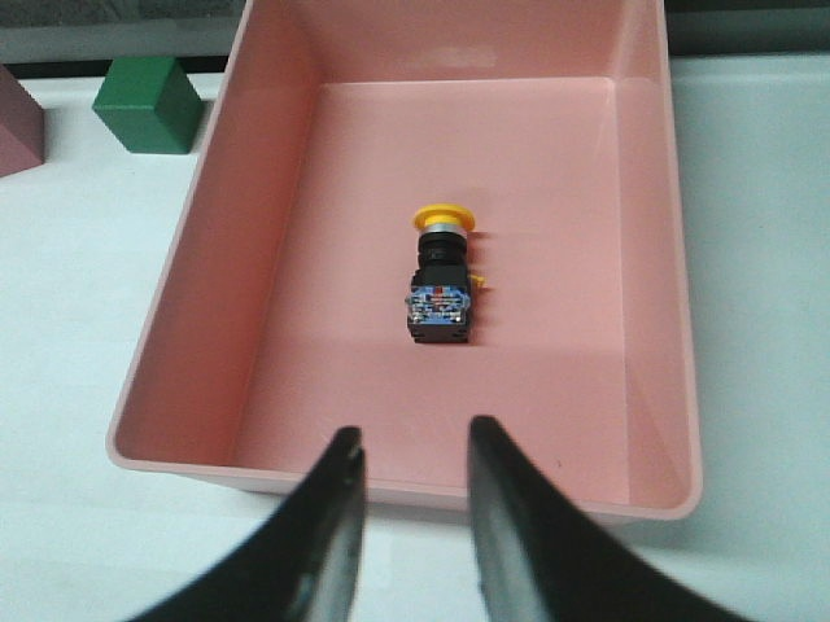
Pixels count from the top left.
Which way along the left-right axis of the frame is the hand from the pink plastic box located at 365,110?
[A] right
[B] left

A

In this gripper-camera shot, is the yellow cap located at 438,213 positioned more than 45 cm from the fingertips, measured point to point?
[A] Yes
[B] No

B

Which way, up or down in the image, would the pink plastic box located at 365,110 have to slide to end up at the yellow cap located at 438,213?
[A] down
[B] up

A

Say the robot moves its gripper 23 cm forward in the direction it's pointing. Would the fingertips end up short of where they'd be level with the pink plastic box located at 365,110?
[A] No
[B] Yes

B

